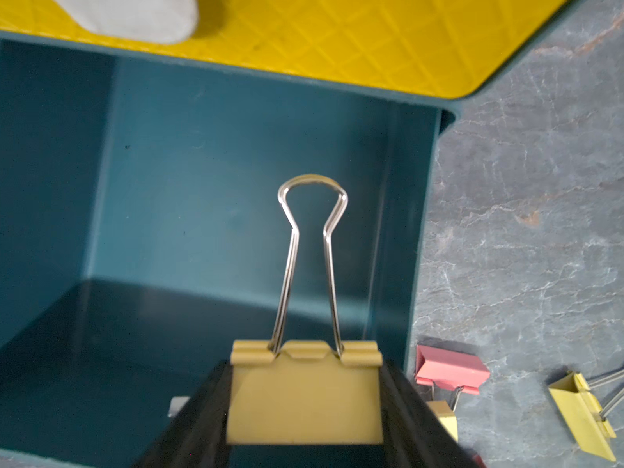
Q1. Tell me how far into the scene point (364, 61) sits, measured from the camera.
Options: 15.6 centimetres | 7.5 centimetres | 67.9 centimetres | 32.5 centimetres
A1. 7.5 centimetres

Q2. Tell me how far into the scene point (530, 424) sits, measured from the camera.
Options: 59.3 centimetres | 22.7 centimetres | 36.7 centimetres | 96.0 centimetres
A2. 22.7 centimetres

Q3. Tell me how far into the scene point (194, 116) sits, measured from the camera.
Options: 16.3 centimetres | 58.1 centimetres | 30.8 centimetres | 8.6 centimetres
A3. 16.3 centimetres

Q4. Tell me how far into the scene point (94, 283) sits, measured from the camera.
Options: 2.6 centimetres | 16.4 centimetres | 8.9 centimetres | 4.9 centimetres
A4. 16.4 centimetres

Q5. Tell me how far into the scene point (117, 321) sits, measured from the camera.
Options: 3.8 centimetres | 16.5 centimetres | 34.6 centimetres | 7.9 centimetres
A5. 16.5 centimetres

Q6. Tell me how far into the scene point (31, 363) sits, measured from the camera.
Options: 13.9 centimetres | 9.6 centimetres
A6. 13.9 centimetres

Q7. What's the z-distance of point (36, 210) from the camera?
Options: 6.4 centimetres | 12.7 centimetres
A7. 12.7 centimetres

